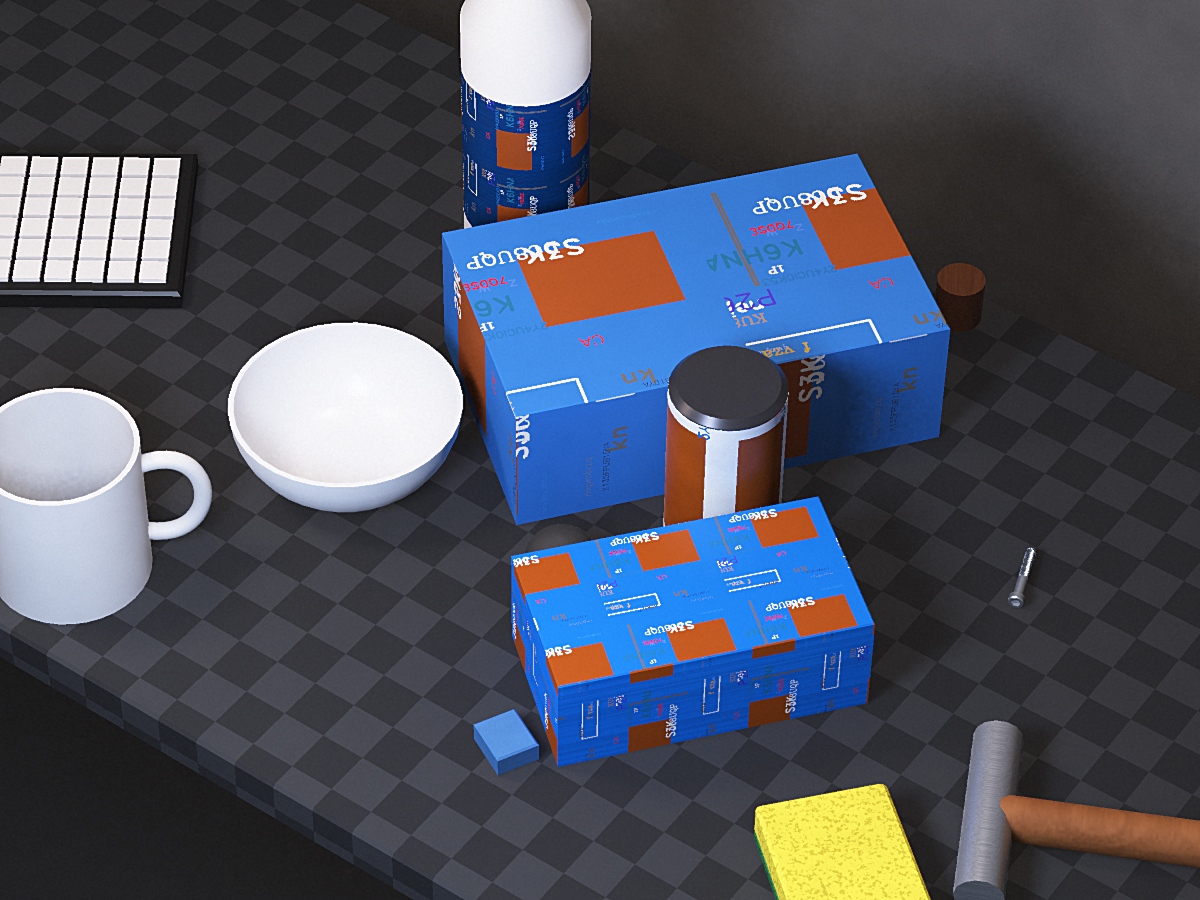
In this picture, how far from the camera is the cylinder at pixel x=960, y=295?
roughly 2.26 m
How far do you reckon the box at pixel x=690, y=630 is from the surface at x=779, y=572?
roughly 0.06 m
how far away is the bolt at pixel x=1022, y=580 from the camera in this shot
roughly 2.12 m
